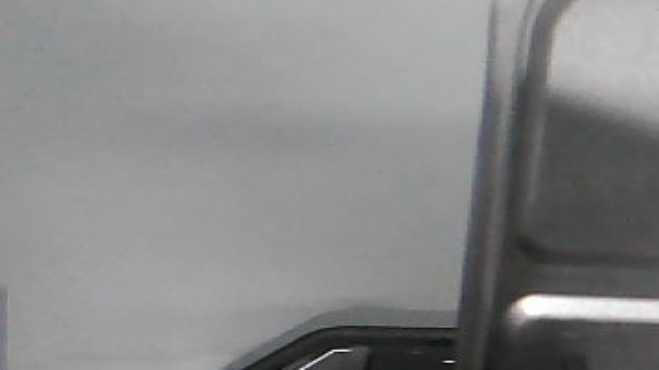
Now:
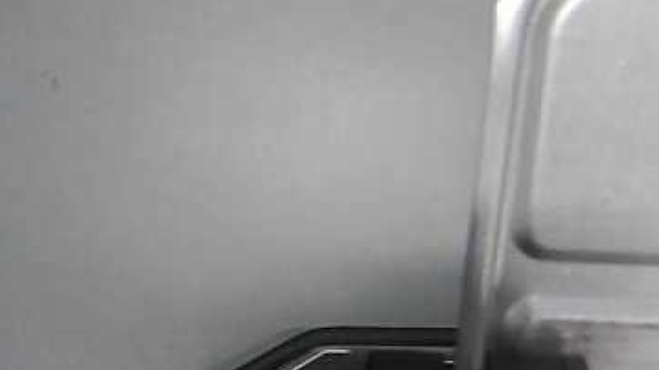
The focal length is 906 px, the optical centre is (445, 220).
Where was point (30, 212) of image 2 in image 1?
[34, 212]
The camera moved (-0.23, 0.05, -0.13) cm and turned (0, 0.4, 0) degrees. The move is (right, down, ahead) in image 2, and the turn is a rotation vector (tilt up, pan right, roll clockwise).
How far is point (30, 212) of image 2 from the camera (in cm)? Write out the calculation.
Same point in image 1: (34, 212)
Lens distortion: small
Corrected for the turn = (34, 212) rotated by (0, -0.4, 0) degrees = (26, 212)
Parallax in x = 26 - 30 = -4 px, too small to triangulate
Depth by eye ≈ 94.5 cm
